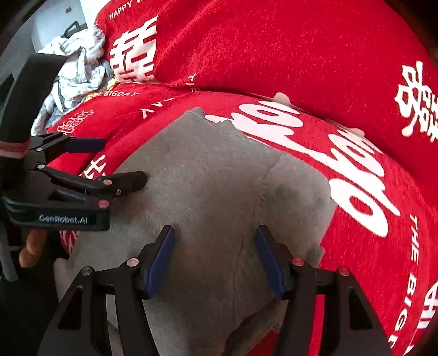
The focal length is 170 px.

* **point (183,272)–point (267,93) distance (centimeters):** 38.3
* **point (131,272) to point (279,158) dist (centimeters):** 16.3
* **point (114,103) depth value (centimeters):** 43.3
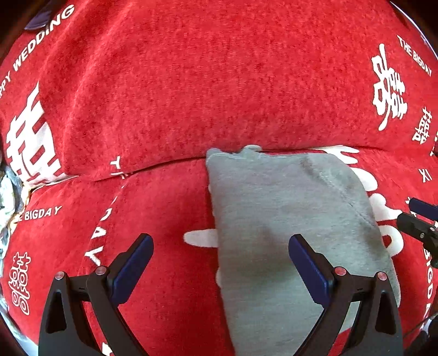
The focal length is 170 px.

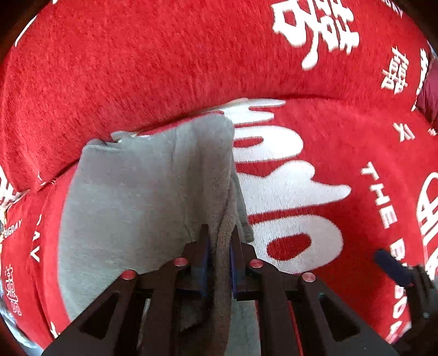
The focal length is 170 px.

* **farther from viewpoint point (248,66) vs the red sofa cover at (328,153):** red sofa cover at (328,153)
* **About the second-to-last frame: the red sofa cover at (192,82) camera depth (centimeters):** 18.8
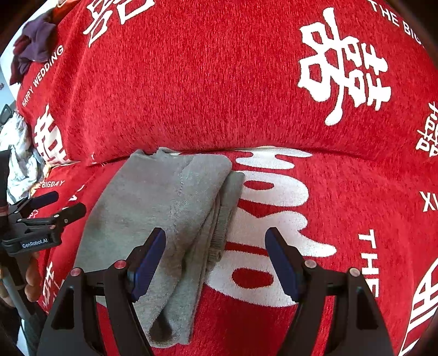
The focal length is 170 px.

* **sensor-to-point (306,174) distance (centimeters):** 24.6
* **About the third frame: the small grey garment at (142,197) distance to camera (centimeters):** 15.6
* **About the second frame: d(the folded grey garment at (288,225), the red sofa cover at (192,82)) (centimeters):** 20.6
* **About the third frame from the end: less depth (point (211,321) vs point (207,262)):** point (211,321)
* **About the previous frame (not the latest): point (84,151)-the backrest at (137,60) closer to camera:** backrest at (137,60)
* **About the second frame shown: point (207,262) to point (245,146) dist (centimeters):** 18.8
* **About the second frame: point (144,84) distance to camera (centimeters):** 18.6
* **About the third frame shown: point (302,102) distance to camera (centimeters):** 27.5
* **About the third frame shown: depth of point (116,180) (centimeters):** 17.1
